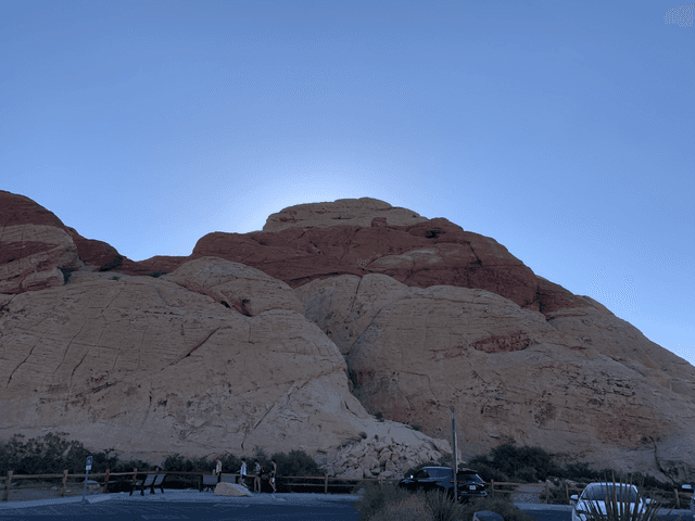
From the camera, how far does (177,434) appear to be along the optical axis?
26812 millimetres

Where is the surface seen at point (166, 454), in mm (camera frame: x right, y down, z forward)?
(-8820, 9455, 25812)

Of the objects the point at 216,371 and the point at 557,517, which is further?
the point at 216,371

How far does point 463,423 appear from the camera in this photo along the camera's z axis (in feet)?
111

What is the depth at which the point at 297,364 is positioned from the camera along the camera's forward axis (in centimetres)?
3136

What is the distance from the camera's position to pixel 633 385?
3350 centimetres

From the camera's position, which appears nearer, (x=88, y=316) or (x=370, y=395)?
(x=88, y=316)

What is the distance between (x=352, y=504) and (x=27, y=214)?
30.3 meters

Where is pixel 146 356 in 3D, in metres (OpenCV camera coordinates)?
(-11.33, 5.41, 29.77)

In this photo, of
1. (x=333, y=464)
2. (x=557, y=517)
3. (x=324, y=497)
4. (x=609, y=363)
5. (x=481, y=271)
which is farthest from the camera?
(x=481, y=271)

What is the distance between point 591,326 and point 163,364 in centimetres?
3754

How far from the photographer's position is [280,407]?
29062mm

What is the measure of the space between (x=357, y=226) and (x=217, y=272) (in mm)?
26589

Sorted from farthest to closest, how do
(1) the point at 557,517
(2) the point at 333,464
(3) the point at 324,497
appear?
(2) the point at 333,464
(3) the point at 324,497
(1) the point at 557,517

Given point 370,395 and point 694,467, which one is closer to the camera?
point 694,467

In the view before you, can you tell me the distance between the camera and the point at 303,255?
53.5m

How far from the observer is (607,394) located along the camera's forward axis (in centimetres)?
3319

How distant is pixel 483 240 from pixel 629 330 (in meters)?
16.6

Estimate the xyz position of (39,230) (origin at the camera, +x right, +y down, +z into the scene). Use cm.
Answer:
(-2056, -199, 3534)

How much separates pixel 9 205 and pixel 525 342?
37207 mm

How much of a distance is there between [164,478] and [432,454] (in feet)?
43.7

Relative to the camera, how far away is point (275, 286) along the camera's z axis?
124 ft

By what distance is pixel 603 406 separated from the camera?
3278cm
